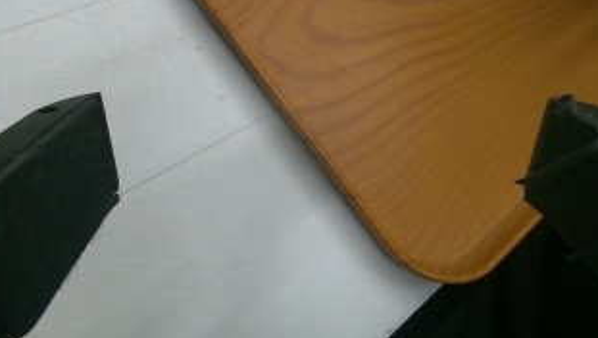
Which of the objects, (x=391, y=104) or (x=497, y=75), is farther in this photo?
(x=497, y=75)

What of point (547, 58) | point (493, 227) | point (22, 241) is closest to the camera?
point (22, 241)

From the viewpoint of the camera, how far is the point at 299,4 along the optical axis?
0.219 metres

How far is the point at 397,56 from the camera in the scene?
0.733 ft

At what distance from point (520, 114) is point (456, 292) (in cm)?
11.2

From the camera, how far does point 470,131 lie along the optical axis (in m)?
0.218

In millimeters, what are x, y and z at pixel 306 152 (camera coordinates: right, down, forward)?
(3, -8, 192)

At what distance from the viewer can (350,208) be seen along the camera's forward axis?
187mm

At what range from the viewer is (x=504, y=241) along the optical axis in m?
0.190

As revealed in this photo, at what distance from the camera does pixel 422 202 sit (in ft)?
0.638

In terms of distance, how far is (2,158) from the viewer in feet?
0.200

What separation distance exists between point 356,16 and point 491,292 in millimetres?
154

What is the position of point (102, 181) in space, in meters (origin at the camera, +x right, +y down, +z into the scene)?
(-0.040, 0.002, 0.084)

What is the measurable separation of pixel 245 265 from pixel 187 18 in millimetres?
124

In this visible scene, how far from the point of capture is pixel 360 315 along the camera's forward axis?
17.0 cm

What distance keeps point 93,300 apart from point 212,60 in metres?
0.115

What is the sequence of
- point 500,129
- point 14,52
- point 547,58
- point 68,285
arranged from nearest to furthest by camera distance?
point 68,285, point 14,52, point 500,129, point 547,58

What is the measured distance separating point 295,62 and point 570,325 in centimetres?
17.5

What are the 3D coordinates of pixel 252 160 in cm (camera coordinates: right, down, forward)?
(-2.0, -0.4, 18.3)

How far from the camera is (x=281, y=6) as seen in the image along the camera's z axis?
216mm

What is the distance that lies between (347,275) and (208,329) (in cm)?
5.8

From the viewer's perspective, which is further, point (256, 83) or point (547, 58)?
point (547, 58)
